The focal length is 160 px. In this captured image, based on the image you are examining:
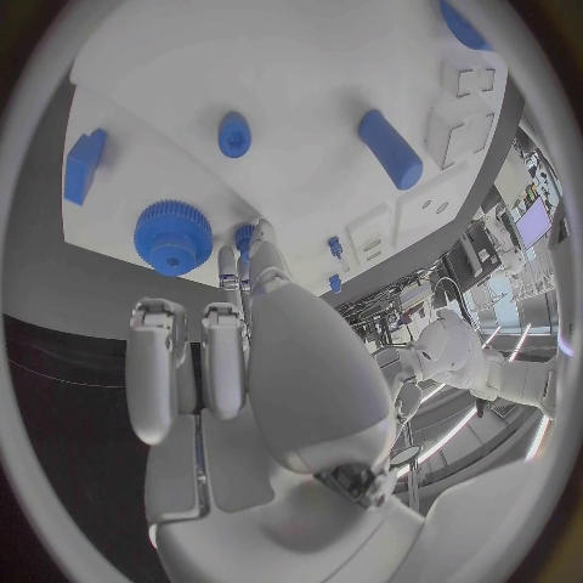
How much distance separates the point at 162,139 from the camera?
5.4 cm

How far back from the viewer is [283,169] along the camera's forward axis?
83 millimetres

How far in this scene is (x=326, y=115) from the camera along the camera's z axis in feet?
0.197

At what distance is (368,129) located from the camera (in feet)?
0.200

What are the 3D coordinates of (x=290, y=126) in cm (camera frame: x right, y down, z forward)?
(0.2, -6.2, 6.2)

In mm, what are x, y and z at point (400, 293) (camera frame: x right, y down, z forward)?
(468, 7, 576)

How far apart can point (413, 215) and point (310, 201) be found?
5.88 inches

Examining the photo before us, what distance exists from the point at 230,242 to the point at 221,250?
12 millimetres

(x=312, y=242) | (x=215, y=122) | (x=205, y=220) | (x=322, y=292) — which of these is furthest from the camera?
(x=322, y=292)

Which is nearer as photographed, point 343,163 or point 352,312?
point 343,163

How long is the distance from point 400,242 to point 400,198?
0.320 feet

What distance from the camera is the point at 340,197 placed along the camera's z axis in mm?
126

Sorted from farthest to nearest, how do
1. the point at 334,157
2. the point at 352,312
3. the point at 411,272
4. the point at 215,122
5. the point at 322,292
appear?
the point at 352,312, the point at 411,272, the point at 322,292, the point at 334,157, the point at 215,122

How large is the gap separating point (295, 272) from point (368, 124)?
0.172 metres

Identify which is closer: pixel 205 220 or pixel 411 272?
pixel 205 220

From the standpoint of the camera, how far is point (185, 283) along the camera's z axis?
0.171 metres

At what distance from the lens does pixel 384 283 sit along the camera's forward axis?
0.482m

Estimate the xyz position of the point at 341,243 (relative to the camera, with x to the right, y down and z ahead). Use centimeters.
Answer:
(7.0, -4.8, 19.5)

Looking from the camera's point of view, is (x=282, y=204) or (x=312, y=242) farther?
(x=312, y=242)

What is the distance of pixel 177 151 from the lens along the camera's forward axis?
63 millimetres

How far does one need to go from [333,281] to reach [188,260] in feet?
0.734

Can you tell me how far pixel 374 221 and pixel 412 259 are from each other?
0.307m

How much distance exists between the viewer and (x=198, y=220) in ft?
0.322
